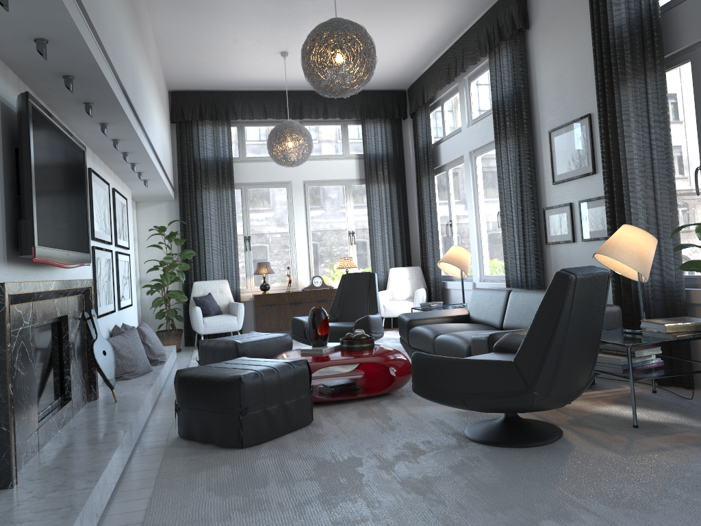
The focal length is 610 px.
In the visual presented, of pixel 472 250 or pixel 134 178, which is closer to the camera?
pixel 134 178

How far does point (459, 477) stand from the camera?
2.47 metres

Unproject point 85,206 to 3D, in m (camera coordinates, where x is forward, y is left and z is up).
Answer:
(3.62, 1.58, 0.19)

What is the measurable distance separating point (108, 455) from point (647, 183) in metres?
3.45

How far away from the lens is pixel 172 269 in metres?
7.02

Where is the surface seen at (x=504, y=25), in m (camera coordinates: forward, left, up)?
(5.67, -1.44, 1.99)

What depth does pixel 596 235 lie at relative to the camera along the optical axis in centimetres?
464

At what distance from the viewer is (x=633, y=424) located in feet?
9.78

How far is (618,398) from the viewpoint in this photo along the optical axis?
3.58 metres

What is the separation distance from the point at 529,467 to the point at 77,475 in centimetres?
182

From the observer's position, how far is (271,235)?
8150 mm

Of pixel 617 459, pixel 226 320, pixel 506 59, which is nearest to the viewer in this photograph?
pixel 617 459

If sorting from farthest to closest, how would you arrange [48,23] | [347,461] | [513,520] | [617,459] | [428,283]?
[428,283] > [347,461] > [617,459] > [48,23] > [513,520]

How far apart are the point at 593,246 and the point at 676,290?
102cm

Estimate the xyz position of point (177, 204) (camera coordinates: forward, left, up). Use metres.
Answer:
(7.89, 2.25, 0.44)

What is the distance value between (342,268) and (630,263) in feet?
15.8

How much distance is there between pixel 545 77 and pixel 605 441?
3409 millimetres

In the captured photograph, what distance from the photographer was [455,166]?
7363 mm

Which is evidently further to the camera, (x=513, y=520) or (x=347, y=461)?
(x=347, y=461)

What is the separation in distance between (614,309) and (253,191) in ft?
17.6

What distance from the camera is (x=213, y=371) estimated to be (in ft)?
10.9

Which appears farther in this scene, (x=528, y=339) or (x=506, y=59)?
(x=506, y=59)

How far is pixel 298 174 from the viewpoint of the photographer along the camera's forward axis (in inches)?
325
